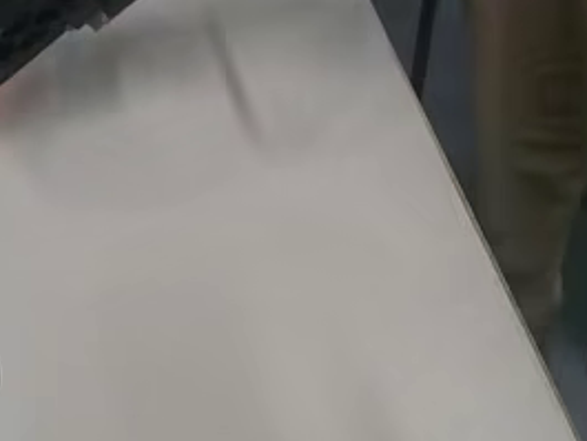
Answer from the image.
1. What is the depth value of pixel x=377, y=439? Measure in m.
0.234 meters
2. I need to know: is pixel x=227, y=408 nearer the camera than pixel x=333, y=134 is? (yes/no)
Yes
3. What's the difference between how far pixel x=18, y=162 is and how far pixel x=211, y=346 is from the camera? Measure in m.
0.095 meters
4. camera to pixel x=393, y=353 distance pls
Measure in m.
0.256 meters
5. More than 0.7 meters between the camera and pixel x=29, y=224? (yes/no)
No
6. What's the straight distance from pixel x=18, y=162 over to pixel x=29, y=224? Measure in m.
0.044 meters
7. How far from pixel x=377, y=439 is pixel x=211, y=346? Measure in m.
0.063 meters
